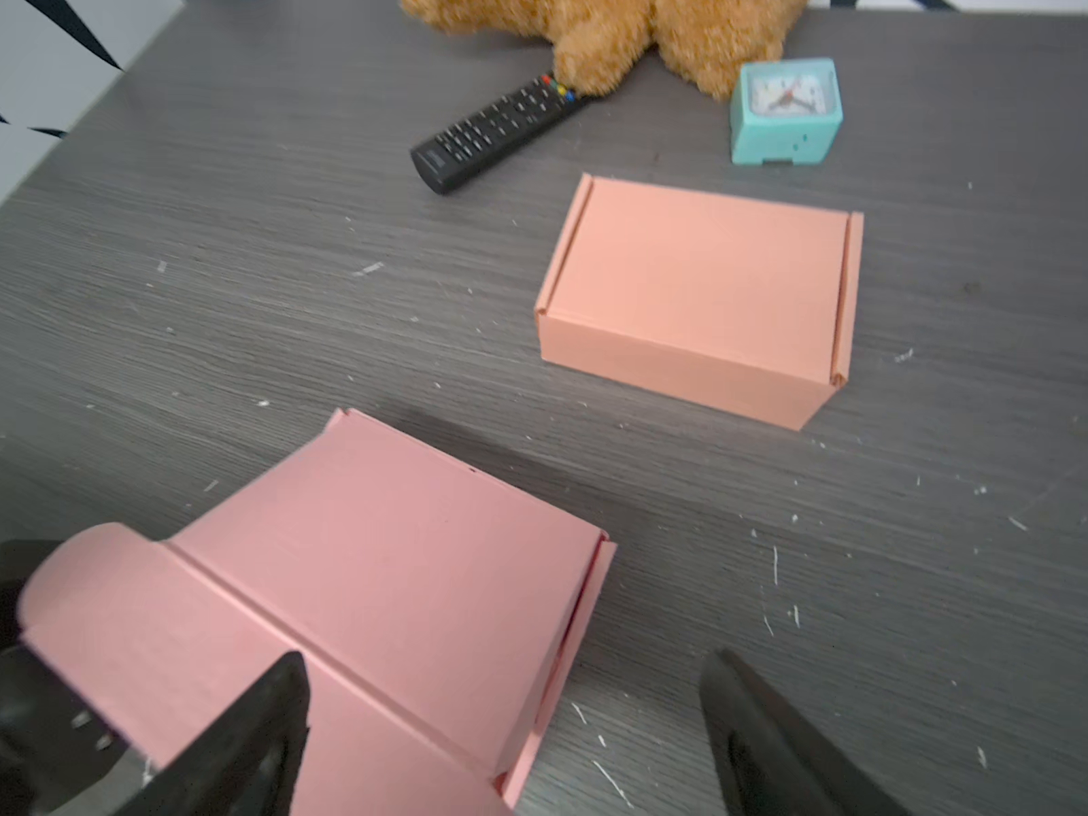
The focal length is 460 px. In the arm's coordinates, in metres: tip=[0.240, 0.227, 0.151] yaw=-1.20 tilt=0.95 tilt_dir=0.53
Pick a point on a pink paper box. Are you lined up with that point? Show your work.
Pink paper box: at (377, 559)
Where the gripper would land if it went straight down: (547, 666)
Gap right in the picture: about -0.065 m
Gap up in the picture: about 0.035 m
Picture right, in the arm's axes = (cos(yaw), sin(yaw)) = (cos(-1.20), sin(-1.20)) = (0.362, -0.932)
Picture up, in the arm's axes = (-sin(yaw), cos(yaw)) = (0.932, 0.362)
Move = gap right * picture right + gap up * picture up = -0.065 * (0.362, -0.932) + 0.035 * (0.932, 0.362) = (0.009, 0.073) m
Goal = tip + move = (0.240, 0.227) + (0.009, 0.073) = (0.249, 0.300) m
Distance to move = sqrt(0.009^2 + 0.073^2) = 0.074 m
Lined up (within 0.02 m)? 0.074 >= 0.02, so no
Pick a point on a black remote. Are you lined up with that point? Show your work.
Black remote: at (490, 134)
Where the gripper would land if it went straight down: (547, 666)
Gap right in the picture: about -0.035 m
Gap up in the picture: about 0.340 m
Picture right, in the arm's axes = (cos(yaw), sin(yaw)) = (cos(-1.20), sin(-1.20)) = (0.362, -0.932)
Picture up, in the arm's axes = (-sin(yaw), cos(yaw)) = (0.932, 0.362)
Move = gap right * picture right + gap up * picture up = -0.035 * (0.362, -0.932) + 0.340 * (0.932, 0.362) = (0.304, 0.156) m
Goal = tip + move = (0.240, 0.227) + (0.304, 0.156) = (0.544, 0.383) m
Distance to move = sqrt(0.304^2 + 0.156^2) = 0.342 m
Lined up (within 0.02 m)? 0.342 >= 0.02, so no
